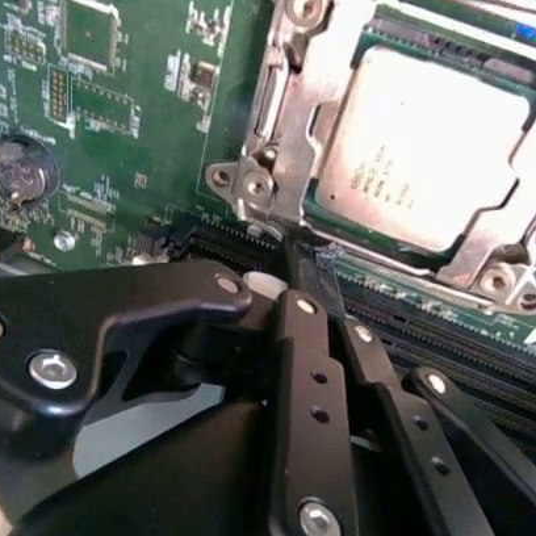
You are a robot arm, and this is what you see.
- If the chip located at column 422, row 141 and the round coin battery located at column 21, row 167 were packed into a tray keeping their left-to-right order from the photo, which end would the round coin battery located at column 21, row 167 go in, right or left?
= left
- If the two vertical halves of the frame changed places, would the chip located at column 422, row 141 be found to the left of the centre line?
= yes
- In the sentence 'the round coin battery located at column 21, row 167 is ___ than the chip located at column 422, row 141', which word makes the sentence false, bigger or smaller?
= bigger
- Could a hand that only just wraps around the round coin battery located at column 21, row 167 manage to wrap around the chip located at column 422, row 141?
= no
